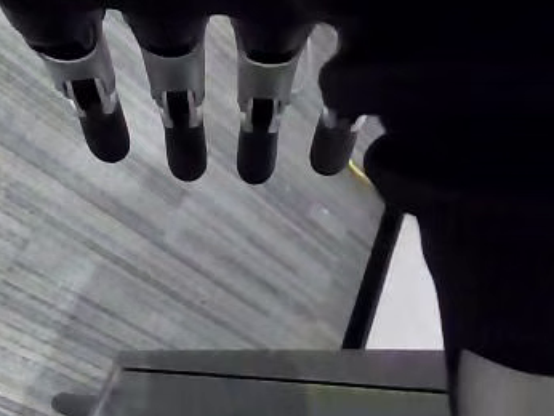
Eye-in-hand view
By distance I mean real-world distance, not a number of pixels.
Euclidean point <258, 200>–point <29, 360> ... 419 mm.
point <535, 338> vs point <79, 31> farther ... Point <79, 31>.
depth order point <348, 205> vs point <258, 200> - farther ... Point <348, 205>.
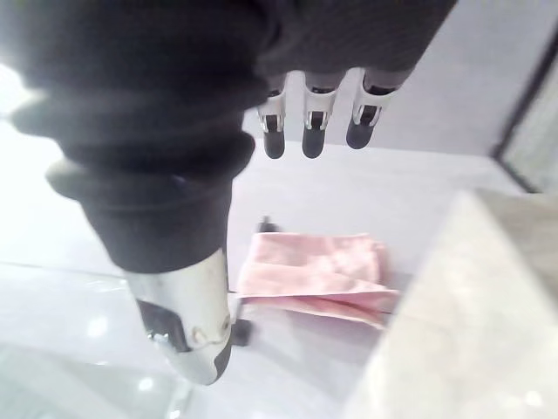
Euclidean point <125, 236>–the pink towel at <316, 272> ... 627 mm.
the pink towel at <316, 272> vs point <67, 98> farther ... The pink towel at <316, 272>.
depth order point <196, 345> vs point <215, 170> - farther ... Point <196, 345>.
